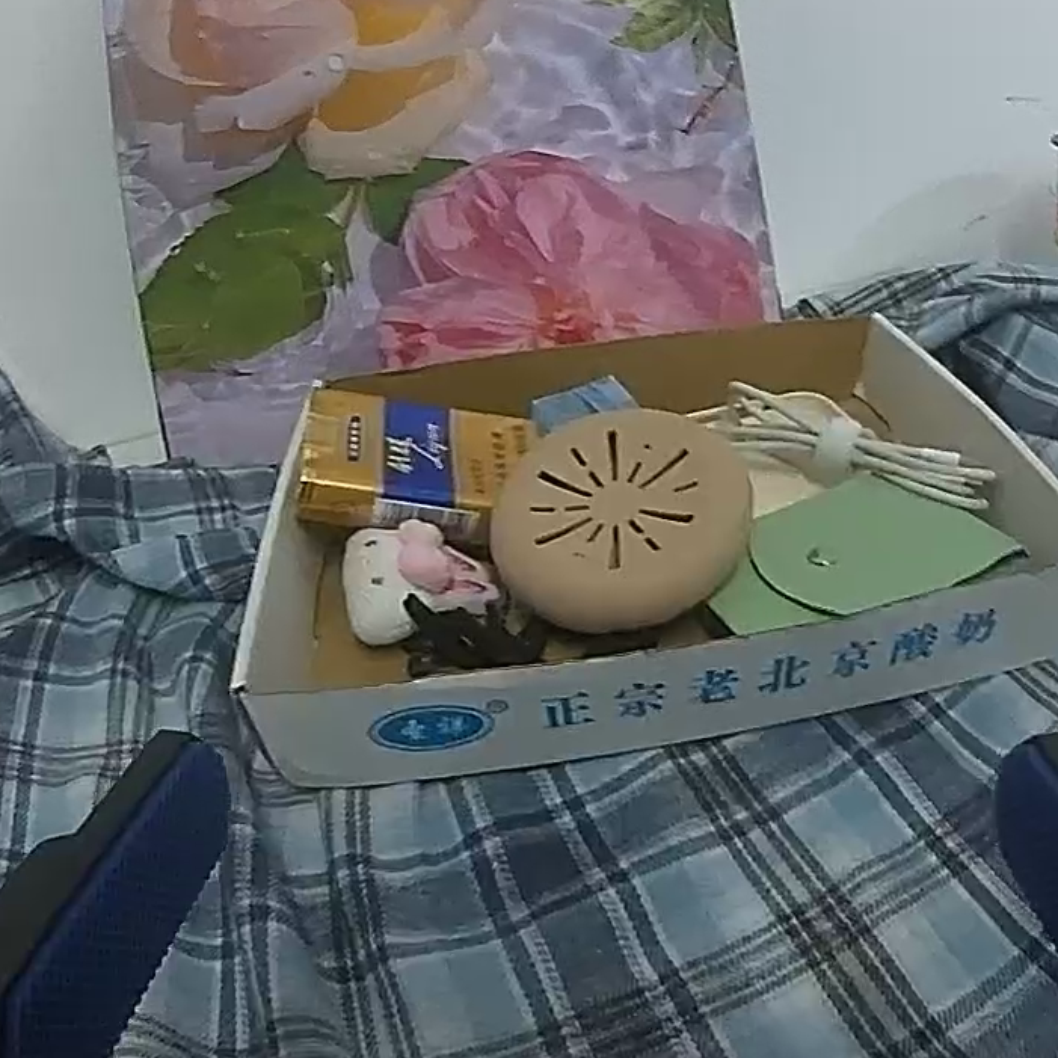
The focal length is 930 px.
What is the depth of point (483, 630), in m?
0.262
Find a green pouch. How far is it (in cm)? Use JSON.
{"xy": [858, 563], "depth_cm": 27.1}
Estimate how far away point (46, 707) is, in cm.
25.5
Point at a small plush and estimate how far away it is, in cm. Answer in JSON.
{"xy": [412, 586], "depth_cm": 27.5}
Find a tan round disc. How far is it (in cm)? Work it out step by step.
Position in the image: (624, 533)
Edges: (489, 521), (752, 521)
Size in pixels = 752 - 489 = 263 px
Physical size ≈ 8.0 cm
Depth = focal length · physical size / size in pixels = 930 · 8.0 / 263 = 28.3 cm
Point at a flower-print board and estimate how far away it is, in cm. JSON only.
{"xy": [435, 103], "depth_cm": 38.9}
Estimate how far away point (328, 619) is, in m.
0.293
